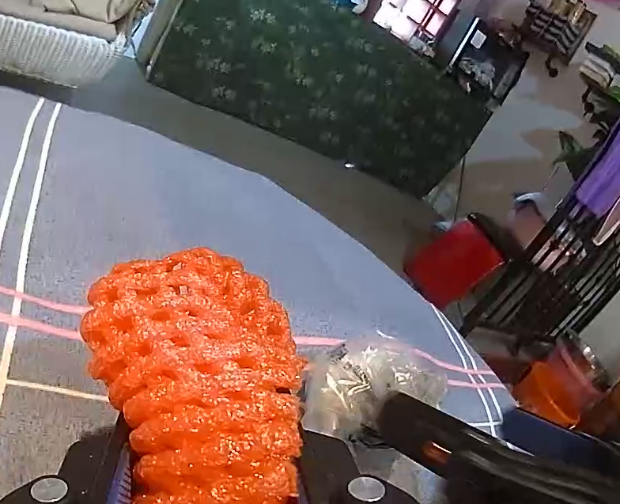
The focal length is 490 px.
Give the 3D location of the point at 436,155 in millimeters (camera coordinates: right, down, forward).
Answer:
(773, -572, 2818)

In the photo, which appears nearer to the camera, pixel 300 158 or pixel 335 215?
pixel 335 215

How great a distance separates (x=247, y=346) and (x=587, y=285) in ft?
8.11

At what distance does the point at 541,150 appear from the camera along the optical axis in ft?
8.22

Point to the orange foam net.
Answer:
(208, 441)

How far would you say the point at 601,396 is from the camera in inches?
65.96

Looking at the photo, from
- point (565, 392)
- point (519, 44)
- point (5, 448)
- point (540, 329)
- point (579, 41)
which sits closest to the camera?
point (5, 448)

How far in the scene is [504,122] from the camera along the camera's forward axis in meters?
2.74

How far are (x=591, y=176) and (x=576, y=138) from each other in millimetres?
1217

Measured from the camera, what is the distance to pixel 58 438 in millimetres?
143

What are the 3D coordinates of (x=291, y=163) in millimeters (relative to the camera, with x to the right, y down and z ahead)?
(-74, -383, 2092)

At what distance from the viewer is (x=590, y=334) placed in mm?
2123

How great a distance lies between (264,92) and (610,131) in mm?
1520

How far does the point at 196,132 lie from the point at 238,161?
8.04 inches

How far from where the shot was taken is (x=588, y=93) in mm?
2209

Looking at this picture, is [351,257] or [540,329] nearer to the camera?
[351,257]

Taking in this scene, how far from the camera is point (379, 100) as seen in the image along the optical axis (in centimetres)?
245.3

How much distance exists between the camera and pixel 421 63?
7.925 feet
